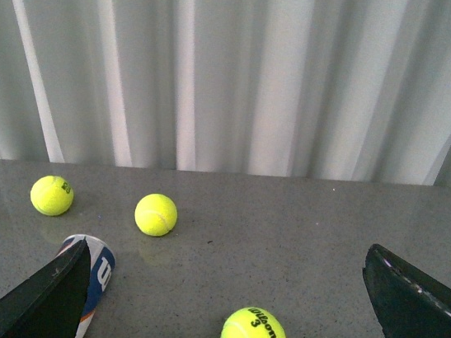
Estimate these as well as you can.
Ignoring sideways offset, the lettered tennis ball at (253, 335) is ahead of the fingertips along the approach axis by 4.7 inches.
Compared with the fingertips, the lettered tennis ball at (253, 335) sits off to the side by 1.8 inches to the right.
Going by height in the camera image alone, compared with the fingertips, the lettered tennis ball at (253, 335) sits lower.
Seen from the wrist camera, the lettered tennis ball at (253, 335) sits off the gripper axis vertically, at 8.5 inches down.
